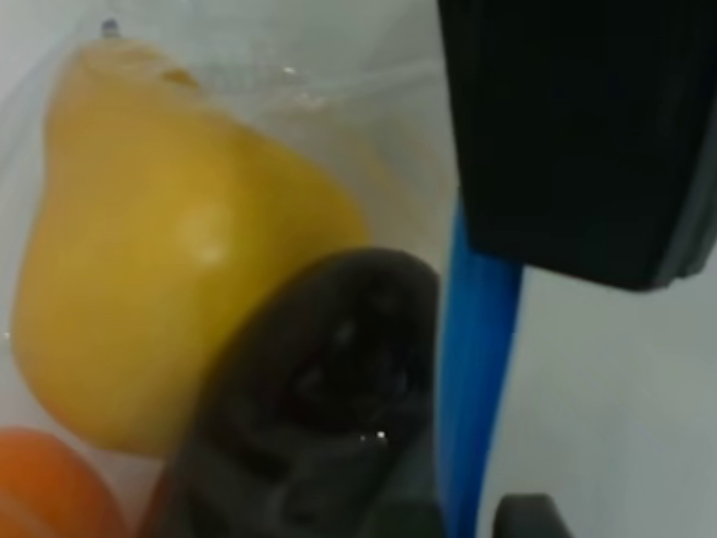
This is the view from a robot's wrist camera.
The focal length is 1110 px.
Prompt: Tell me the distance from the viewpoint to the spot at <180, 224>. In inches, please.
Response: 8.5 inches.

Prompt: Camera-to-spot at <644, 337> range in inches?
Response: 8.8 inches.

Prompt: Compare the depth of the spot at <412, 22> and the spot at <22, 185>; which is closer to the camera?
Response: The spot at <412, 22>.

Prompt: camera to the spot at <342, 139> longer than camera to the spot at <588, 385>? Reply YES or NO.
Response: YES.

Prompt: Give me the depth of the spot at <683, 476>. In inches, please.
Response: 8.3 inches.

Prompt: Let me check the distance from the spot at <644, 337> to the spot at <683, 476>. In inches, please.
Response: 1.2 inches.

